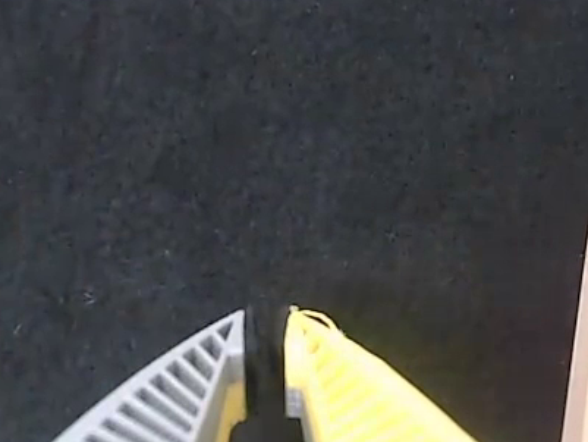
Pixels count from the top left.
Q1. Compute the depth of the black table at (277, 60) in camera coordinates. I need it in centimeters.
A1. 16.3

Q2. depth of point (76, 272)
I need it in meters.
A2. 0.149

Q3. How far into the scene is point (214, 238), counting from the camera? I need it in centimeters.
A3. 15.2

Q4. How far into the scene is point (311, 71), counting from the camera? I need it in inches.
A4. 6.4

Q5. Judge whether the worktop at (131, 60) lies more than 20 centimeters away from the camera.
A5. no

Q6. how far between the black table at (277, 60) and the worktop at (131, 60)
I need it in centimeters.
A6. 3.5

